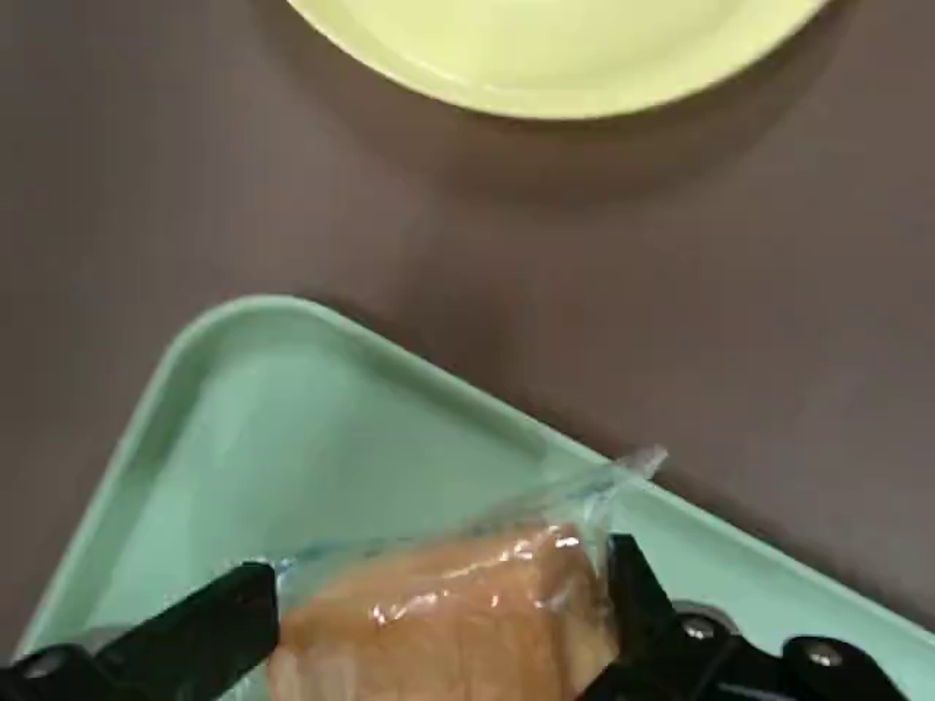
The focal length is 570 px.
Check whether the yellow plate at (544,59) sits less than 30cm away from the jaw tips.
yes
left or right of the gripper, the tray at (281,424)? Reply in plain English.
Relative to the gripper, the tray at (281,424) is on the left.
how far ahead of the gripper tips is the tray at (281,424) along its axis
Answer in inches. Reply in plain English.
Moving straight along its axis, the tool tip reaches the level of the tray at (281,424) after 0.5in.
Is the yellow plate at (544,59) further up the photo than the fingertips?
Yes.
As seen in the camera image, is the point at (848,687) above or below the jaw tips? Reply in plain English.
In the camera image, the point at (848,687) is below the jaw tips.
